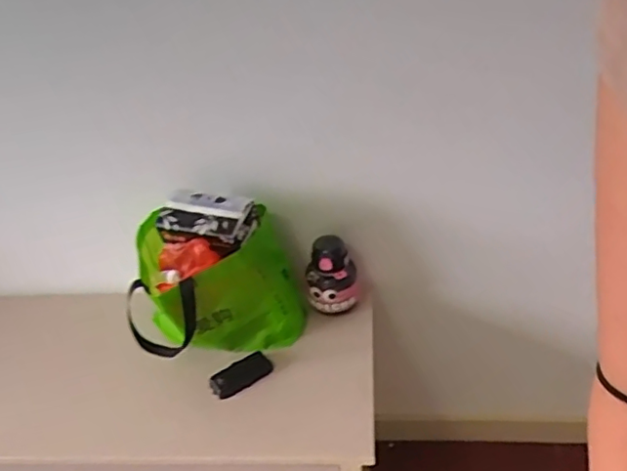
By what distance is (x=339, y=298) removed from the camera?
116.1 cm

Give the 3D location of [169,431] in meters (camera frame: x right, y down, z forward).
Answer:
(-0.238, 0.324, 1.002)

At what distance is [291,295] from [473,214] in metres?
0.46

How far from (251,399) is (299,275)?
25.1 cm

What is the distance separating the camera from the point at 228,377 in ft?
3.51

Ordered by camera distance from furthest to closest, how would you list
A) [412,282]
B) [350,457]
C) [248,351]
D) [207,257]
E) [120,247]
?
1. [120,247]
2. [412,282]
3. [248,351]
4. [207,257]
5. [350,457]

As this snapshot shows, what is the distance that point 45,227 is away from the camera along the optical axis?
127.7cm

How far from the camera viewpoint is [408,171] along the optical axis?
129.0cm

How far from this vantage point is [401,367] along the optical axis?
1264mm

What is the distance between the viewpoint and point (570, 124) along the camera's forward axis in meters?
1.25

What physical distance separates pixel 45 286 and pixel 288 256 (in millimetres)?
740

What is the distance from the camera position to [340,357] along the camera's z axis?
3.653 ft

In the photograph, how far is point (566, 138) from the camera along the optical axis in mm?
1294

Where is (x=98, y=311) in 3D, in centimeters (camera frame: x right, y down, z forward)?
(-43.7, 15.4, 123.2)

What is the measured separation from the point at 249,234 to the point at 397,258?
351mm

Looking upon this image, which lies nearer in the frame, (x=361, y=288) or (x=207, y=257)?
(x=207, y=257)

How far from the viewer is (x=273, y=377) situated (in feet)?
3.55

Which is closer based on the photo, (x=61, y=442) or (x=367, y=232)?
(x=61, y=442)

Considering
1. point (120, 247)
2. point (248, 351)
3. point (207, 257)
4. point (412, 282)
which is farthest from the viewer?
point (120, 247)

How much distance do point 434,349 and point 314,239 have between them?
1.181 feet

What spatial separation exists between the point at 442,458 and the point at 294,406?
1.797 ft

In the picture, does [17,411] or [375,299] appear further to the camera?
[375,299]

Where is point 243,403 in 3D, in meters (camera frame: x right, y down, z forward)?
(-0.120, 0.287, 1.040)
